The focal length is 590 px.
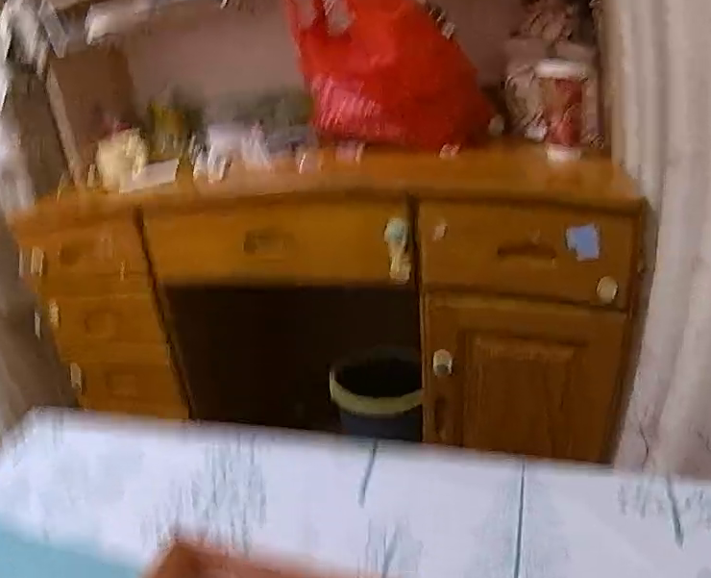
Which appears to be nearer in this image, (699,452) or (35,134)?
(699,452)

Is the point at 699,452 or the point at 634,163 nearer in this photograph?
the point at 699,452

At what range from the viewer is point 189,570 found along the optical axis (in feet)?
0.973

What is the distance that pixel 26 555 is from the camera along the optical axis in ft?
1.121

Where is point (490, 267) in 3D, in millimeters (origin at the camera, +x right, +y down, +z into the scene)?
(206, -39, 891)

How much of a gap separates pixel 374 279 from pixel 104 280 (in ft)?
1.781

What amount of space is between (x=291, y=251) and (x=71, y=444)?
56.4 centimetres

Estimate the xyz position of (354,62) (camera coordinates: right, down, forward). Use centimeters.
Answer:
(1.1, -38.8, 95.0)

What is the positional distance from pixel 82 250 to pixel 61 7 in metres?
0.593

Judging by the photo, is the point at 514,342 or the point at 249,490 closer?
the point at 249,490

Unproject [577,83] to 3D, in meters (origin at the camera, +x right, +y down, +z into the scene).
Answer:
(0.382, -0.369, 0.919)

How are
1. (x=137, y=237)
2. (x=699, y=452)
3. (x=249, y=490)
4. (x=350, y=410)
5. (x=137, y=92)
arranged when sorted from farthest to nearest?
(x=137, y=92), (x=350, y=410), (x=137, y=237), (x=699, y=452), (x=249, y=490)

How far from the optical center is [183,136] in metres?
1.439

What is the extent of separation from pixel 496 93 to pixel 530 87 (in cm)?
12.7

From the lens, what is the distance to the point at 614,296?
84.8cm

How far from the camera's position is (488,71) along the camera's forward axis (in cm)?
121.8

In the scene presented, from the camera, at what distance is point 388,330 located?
56.19 inches

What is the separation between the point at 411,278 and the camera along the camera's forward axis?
0.936 meters

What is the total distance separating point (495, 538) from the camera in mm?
339

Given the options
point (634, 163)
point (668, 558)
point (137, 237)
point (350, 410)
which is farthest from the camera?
point (350, 410)

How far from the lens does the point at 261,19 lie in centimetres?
133.5

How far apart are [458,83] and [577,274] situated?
1.295 feet

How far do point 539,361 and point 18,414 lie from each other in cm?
114.9
